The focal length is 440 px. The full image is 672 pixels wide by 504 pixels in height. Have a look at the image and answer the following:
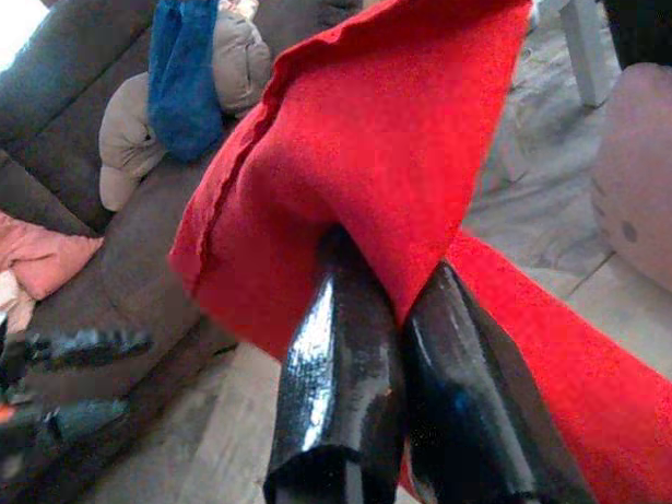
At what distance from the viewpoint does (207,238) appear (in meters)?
0.105

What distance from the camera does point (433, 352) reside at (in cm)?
5.7

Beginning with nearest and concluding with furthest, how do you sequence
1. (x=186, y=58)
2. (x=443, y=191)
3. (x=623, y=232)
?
(x=443, y=191)
(x=623, y=232)
(x=186, y=58)

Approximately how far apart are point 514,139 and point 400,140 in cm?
100.1

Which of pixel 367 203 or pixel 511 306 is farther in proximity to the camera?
pixel 511 306

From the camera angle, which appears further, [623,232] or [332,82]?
[623,232]

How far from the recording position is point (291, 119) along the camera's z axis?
8.0cm

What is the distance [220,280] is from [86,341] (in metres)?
0.269

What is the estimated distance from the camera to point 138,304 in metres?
0.981

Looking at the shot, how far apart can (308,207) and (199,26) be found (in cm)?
106.6

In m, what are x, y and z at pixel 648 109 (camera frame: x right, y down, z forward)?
(0.421, -0.191, 0.584)

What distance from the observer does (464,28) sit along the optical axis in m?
0.063

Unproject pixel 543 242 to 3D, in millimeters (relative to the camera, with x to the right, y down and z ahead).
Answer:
(423, -20, 891)

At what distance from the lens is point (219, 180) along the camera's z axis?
0.099 metres

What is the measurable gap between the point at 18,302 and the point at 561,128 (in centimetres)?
135.4

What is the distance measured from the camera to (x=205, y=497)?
988 mm

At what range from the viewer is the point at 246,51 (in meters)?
0.994

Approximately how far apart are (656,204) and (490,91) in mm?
686

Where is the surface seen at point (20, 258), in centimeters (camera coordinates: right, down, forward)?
(-79.6, 1.6, 110.7)

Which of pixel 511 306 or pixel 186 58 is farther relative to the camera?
pixel 186 58

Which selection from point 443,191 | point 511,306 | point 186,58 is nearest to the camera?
point 443,191

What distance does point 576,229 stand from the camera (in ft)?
2.854
